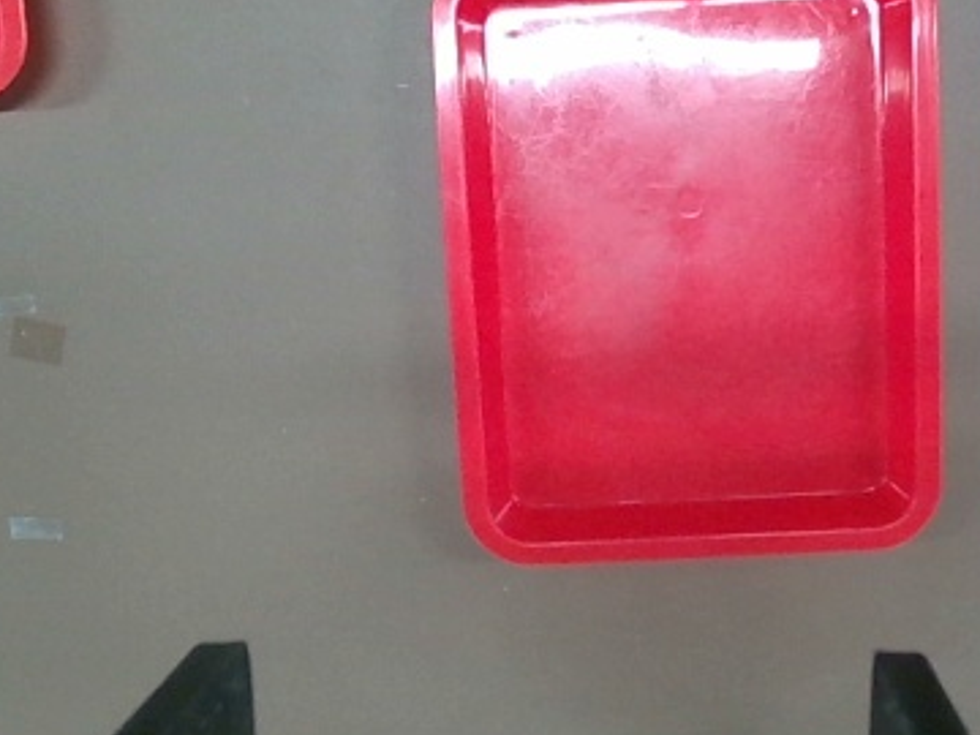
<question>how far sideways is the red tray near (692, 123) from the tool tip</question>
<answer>Right by 4.3 cm.</answer>
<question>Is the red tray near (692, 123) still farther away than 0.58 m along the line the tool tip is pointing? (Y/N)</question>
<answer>N.</answer>
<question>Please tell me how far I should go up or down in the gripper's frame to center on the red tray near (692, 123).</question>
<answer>Up by 10.2 cm.</answer>
